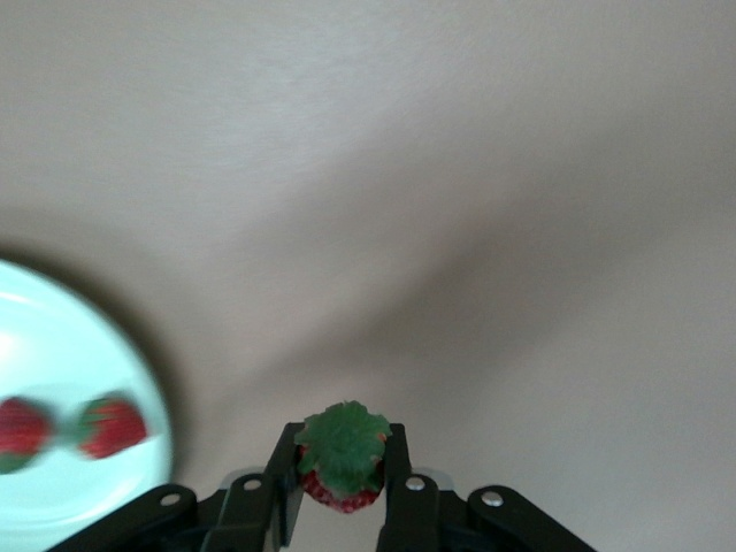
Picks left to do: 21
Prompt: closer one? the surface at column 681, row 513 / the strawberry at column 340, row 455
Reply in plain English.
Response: Looking at the surface at column 681, row 513 and the strawberry at column 340, row 455, what sits nearer the lens is the strawberry at column 340, row 455.

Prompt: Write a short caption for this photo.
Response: A black gripper holds a strawberry near a plate with more fruit on it.

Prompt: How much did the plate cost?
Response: The photo can't show what the plate cost.

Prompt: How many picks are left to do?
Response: 21 picks

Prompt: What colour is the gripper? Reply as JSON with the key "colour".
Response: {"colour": "black"}

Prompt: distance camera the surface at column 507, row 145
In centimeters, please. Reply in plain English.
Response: The distance from the camera to the surface at column 507, row 145 is 21.3 cm.

